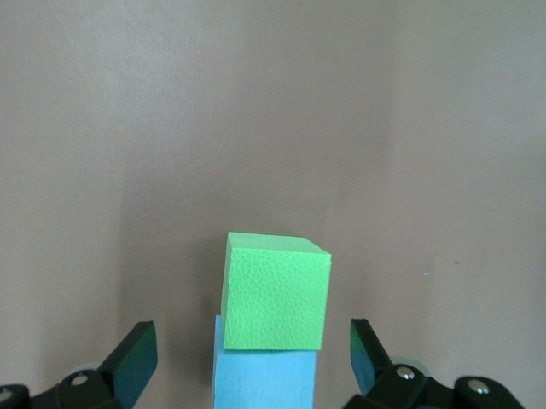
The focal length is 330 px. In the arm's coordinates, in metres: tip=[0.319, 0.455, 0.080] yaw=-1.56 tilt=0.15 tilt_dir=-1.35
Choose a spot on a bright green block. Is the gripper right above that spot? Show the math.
Bright green block: at (275, 274)
Where the gripper would land: (251, 315)
Offset right in the image ≈ 0.013 m
Offset up in the image ≈ 0.021 m
Image right, in the arm's axes = (cos(yaw), sin(yaw)) = (cos(-1.56), sin(-1.56)) = (0.011, -1.000)
Image up, in the arm's axes = (-sin(yaw), cos(yaw)) = (1.000, 0.011)
Move = offset right × image right + offset up × image up = 0.013 × (0.011, -1.000) + 0.021 × (1.000, 0.011) = (0.021, -0.013) m
New position = tip + move = (0.319, 0.455) + (0.021, -0.013) = (0.340, 0.442) m
Distance to move = √(0.021² + (-0.013)²) = 0.025 m
Lined up (within 0.02 m)? 0.025 ≥ 0.02, so no
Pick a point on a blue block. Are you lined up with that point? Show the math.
Blue block: at (252, 379)
Where the gripper would land: (251, 315)
Offset right in the image ≈ 0.001 m
Offset up in the image ≈ -0.038 m
Image right, in the arm's axes = (cos(yaw), sin(yaw)) = (cos(-1.56), sin(-1.56)) = (0.011, -1.000)
Image up, in the arm's axes = (-sin(yaw), cos(yaw)) = (1.000, 0.011)
Move = offset right × image right + offset up × image up = 0.001 × (0.011, -1.000) + (-0.038) × (1.000, 0.011) = (-0.038, -0.001) m
New position = tip + move = (0.319, 0.455) + (-0.038, -0.001) = (0.281, 0.454) m
Distance to move = √((-0.038)² + (-0.001)²) = 0.038 m
Lined up (within 0.02 m)? 0.038 ≥ 0.02, so no
